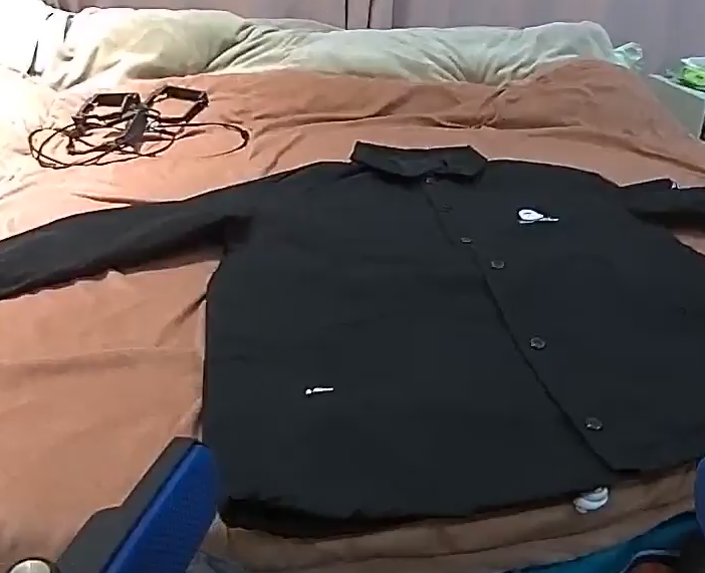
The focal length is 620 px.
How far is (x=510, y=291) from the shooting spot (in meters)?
0.51

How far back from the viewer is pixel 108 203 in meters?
0.75

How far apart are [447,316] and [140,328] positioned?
25.4 cm

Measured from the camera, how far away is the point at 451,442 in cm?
35.8

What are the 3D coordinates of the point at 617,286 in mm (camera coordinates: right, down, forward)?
(237, 1, 513)

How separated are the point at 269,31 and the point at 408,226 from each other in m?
0.96

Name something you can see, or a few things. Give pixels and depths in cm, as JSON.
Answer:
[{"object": "black button-up shirt", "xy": [455, 327], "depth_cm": 46.9}, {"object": "brown bedspread", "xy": [33, 398], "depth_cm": 40.3}]

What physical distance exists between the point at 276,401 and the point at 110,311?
0.692ft

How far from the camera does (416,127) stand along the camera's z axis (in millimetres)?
1034

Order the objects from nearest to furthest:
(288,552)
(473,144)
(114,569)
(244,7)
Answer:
(114,569) < (288,552) < (473,144) < (244,7)

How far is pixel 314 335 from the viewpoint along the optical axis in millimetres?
459

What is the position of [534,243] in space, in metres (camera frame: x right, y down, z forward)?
(0.185, -0.044, 0.604)

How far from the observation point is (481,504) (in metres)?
0.31

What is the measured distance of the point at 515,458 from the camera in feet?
1.13

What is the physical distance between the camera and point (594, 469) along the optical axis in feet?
1.09

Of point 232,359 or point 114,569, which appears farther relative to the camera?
point 232,359

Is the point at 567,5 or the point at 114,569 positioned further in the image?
the point at 567,5

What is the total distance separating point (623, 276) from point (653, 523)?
0.24 meters
